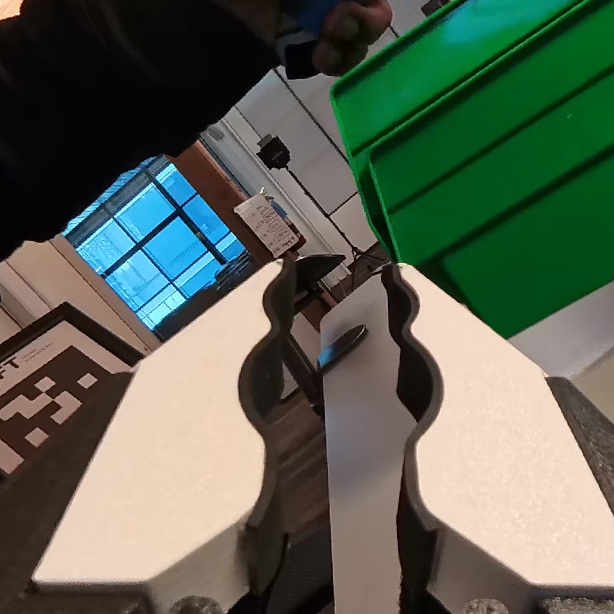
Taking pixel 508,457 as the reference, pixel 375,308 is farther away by 596 mm.
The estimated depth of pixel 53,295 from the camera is 3639 mm.
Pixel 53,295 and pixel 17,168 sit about 3597 mm from each other.
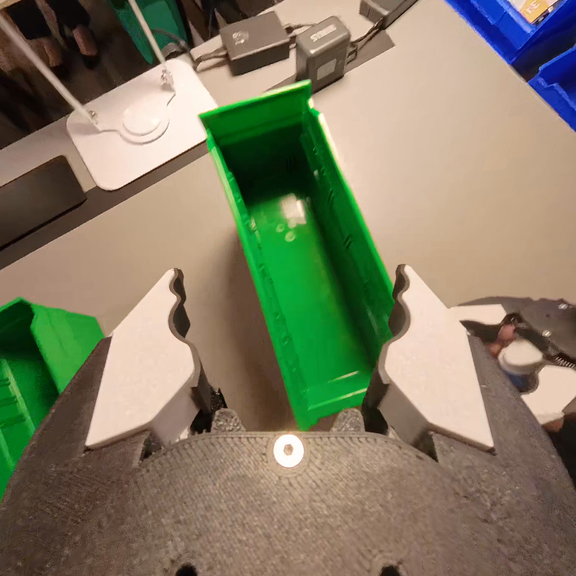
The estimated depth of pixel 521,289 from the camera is 336 mm.
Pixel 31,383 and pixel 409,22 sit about 788 mm from each other.
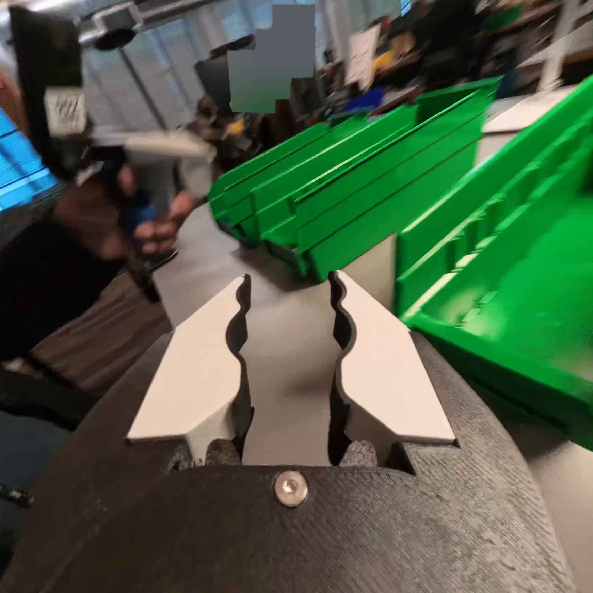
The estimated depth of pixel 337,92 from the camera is 2713 mm.
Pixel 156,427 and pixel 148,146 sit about 214 mm from each other.
